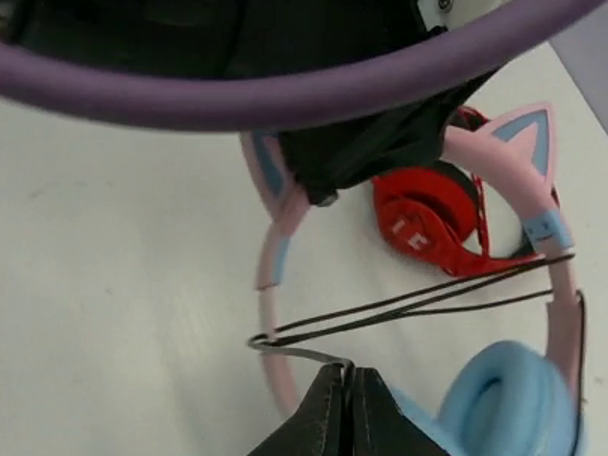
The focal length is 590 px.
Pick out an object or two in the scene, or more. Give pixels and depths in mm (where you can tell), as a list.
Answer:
- thin black cable [419, 305]
- headband [557, 279]: 307 mm
- purple arm hose [314, 84]

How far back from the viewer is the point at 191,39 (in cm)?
15.4

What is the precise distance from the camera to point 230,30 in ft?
0.525

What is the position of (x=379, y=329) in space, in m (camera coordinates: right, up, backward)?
(0.061, -0.082, -0.470)

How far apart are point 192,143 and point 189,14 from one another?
0.374 metres

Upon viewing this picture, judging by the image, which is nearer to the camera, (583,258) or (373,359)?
(373,359)

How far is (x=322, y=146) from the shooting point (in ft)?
0.727

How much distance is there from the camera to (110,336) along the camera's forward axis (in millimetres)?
423

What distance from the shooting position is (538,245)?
0.310 metres

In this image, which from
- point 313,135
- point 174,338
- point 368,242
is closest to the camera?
point 313,135

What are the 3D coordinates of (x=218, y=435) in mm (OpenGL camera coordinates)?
(-59, -144, -405)

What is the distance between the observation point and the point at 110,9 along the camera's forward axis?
144 mm

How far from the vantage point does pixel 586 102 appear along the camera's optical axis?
2.172 feet

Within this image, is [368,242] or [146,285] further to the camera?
[368,242]

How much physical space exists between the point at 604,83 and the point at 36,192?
580mm

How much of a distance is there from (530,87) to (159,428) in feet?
1.712

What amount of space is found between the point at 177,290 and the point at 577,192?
0.411 metres

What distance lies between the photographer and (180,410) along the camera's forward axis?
408 millimetres
